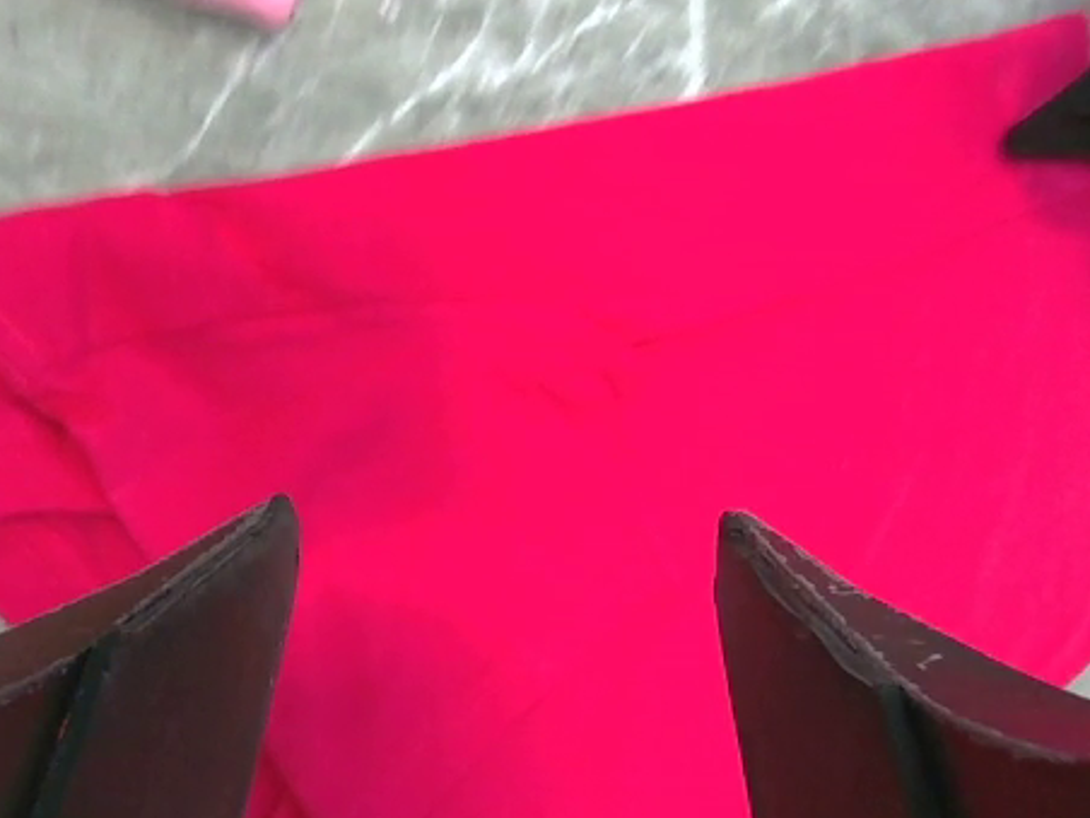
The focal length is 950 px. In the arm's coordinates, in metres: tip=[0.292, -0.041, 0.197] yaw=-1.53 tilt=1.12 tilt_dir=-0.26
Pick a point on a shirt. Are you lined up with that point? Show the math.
Shirt: at (618, 363)
Going straight down, the gripper lands at: (238, 541)
Offset right in the picture ≈ 0.145 m
Offset up in the picture ≈ 0.074 m
Picture right, in the arm's axes = (cos(yaw), sin(yaw)) = (cos(-1.53), sin(-1.53)) = (0.041, -0.999)
Picture up, in the arm's axes = (-sin(yaw), cos(yaw)) = (0.999, 0.041)
Move = offset right × picture right + offset up × picture up = 0.145 × (0.041, -0.999) + 0.074 × (0.999, 0.041) = (0.080, -0.142) m
Target = tip + move = (0.292, -0.041) + (0.080, -0.142) = (0.372, -0.183) m
Length of the move = √(0.080² + (-0.142)²) = 0.163 m
Lined up (within 0.02 m)? 0.163 ≥ 0.02, so no
